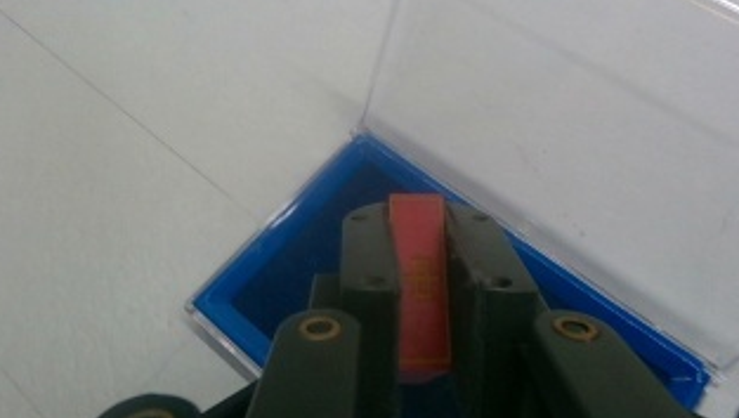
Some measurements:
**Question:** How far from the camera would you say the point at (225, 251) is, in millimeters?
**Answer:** Around 182 mm.

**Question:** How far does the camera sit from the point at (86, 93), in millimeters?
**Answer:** Around 215 mm.

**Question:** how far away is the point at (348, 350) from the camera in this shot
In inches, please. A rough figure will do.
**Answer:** Around 3 in.

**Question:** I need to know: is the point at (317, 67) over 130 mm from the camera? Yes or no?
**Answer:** Yes.

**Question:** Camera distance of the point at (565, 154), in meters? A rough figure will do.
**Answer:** Around 0.20 m.

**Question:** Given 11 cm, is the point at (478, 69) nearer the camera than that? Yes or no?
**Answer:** No.

